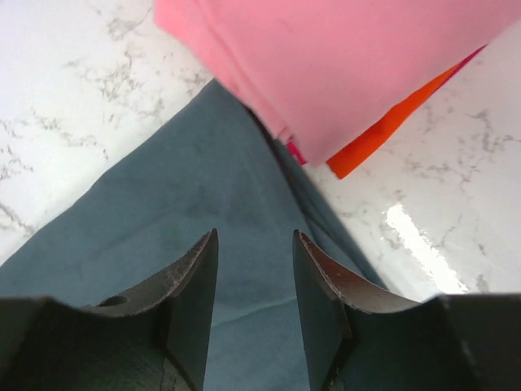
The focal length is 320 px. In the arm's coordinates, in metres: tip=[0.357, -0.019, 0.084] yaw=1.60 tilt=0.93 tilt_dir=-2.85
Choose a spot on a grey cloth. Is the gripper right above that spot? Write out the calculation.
Grey cloth: at (208, 173)
Going straight down, the gripper lands at: (289, 228)
Error right in the picture ≈ -0.060 m
Error up in the picture ≈ 0.040 m
Picture right, in the arm's axes = (cos(yaw), sin(yaw)) = (cos(1.60), sin(1.60)) = (-0.029, 1.000)
Picture up, in the arm's axes = (-sin(yaw), cos(yaw)) = (-1.000, -0.029)
Move = error right * picture right + error up * picture up = -0.060 * (-0.029, 1.000) + 0.040 * (-1.000, -0.029) = (-0.038, -0.061) m
Goal = tip + move = (0.357, -0.019) + (-0.038, -0.061) = (0.319, -0.080) m
Distance to move = sqrt((-0.038)^2 + (-0.061)^2) = 0.072 m
Lined up (within 0.02 m)? 0.072 >= 0.02, so no
